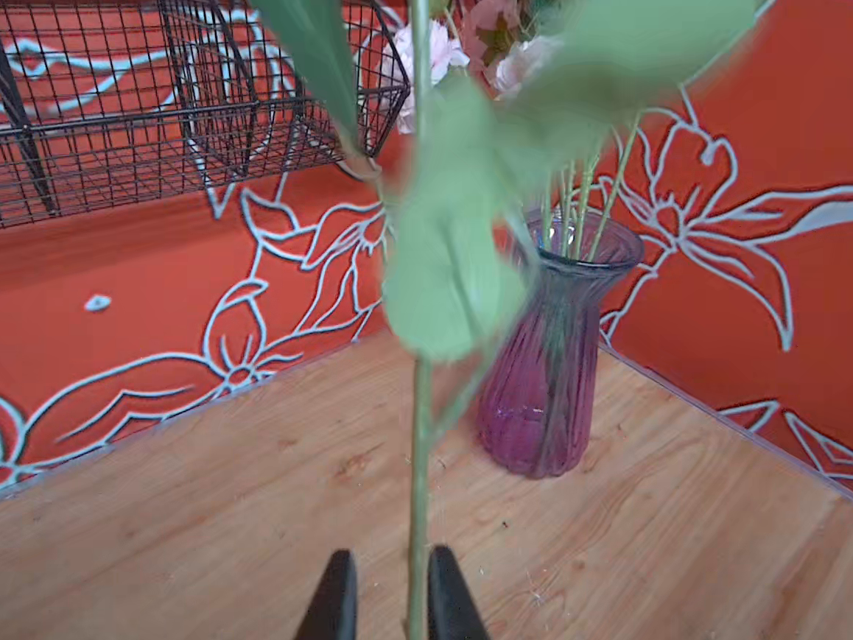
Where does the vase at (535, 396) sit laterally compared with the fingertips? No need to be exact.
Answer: 13 cm to the right
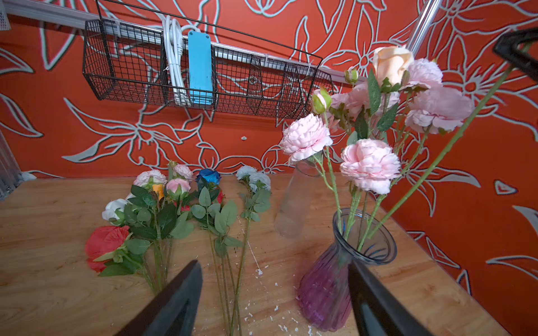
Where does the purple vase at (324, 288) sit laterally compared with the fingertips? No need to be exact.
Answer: 9 cm to the right
